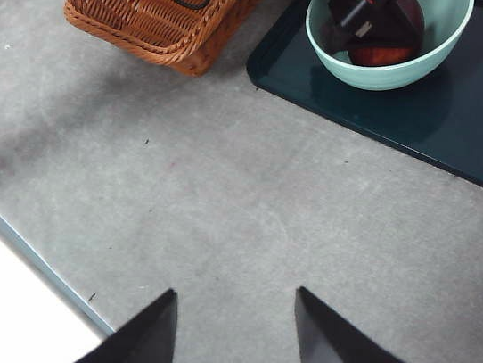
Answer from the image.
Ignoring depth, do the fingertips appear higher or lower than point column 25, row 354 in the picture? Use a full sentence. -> In the picture, the fingertips appear higher than point column 25, row 354.
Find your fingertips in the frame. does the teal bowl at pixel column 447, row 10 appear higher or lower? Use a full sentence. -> In the frame, the teal bowl at pixel column 447, row 10 appears higher than the fingertips.
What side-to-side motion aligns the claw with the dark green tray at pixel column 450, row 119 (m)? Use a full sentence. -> Compared with the fingertips, the dark green tray at pixel column 450, row 119 sits off to the side by 0.169 m to the right.
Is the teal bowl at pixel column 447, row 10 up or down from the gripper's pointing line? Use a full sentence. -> In the gripper's own frame, the vertical direction toward the teal bowl at pixel column 447, row 10 is up.
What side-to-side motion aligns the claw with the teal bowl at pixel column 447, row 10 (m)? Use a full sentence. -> Compared with the fingertips, the teal bowl at pixel column 447, row 10 sits off to the side by 0.166 m to the right.
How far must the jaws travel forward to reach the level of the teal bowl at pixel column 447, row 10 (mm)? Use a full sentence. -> The remaining forward travel before the fingers are even with the teal bowl at pixel column 447, row 10 is 243 mm.
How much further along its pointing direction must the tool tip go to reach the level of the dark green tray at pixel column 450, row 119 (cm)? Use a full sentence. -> Along where the gripper points, the separation between its tips and the dark green tray at pixel column 450, row 119 is 21.6 cm.
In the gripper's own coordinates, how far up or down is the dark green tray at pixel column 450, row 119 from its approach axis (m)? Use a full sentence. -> For the arm to point straight at the dark green tray at pixel column 450, row 119, its up/down shift in the gripper's frame is 0.020 m up.
